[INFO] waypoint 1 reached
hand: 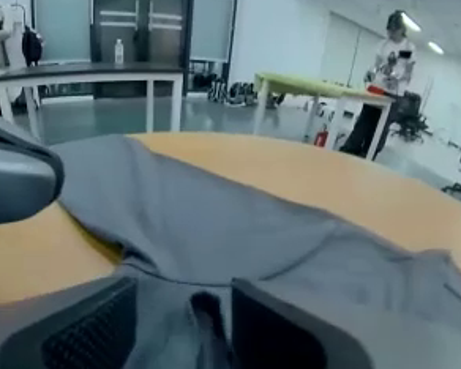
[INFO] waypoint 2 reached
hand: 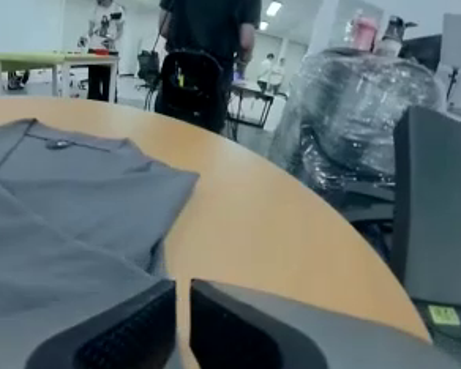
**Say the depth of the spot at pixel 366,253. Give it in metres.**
0.29 metres.

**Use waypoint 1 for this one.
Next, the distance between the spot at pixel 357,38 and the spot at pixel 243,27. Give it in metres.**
3.76 metres.

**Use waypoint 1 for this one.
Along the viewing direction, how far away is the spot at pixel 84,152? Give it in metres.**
0.30 metres.

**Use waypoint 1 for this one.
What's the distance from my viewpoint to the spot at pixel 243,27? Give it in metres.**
3.93 metres.

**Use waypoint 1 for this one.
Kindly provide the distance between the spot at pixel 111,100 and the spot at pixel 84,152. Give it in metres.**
3.97 metres.

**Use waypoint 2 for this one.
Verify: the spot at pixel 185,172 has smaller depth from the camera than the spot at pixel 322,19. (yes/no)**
Yes.

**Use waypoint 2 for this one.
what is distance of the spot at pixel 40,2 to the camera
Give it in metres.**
3.04 metres.

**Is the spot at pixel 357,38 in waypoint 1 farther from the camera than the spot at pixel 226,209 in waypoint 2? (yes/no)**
Yes.

